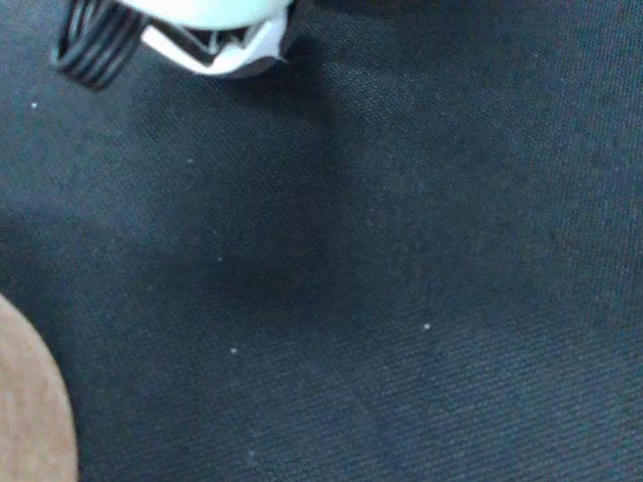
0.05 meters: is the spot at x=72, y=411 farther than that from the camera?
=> yes
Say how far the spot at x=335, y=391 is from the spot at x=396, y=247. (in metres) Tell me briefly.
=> My estimate is 0.025 meters.
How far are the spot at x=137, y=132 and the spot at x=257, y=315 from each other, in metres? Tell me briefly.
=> Just about 0.043 meters.
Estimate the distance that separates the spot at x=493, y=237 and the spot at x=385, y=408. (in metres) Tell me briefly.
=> About 0.033 meters, straight-line.
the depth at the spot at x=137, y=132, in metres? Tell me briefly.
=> Approximately 0.113 meters.
